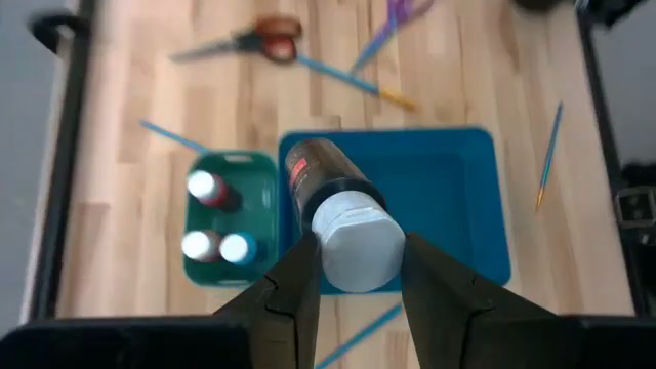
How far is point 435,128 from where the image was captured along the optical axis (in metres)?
0.393

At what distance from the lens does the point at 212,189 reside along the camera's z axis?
1.114 ft

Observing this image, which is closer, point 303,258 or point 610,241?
point 303,258

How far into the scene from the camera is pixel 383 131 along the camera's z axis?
39.1 centimetres

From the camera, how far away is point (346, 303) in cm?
41.4

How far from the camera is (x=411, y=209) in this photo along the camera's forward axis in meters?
0.439

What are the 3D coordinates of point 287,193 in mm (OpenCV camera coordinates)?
(-54, 7, 419)

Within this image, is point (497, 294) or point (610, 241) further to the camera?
point (610, 241)

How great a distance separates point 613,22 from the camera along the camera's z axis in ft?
1.662

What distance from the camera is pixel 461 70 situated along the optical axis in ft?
1.581

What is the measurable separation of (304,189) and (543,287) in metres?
0.427

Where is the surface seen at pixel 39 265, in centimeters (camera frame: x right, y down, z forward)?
(-35.9, 9.6, 40.4)

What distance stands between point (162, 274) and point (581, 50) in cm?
67.1

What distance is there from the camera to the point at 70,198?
0.435 meters

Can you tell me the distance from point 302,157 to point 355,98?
13.27 inches

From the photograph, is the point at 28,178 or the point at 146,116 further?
the point at 28,178

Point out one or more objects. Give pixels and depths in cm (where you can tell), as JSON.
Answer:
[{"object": "small green holder", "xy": [236, 185]}, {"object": "paint bottle", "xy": [338, 209], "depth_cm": 10.4}]

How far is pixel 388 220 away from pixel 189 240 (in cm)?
28.1
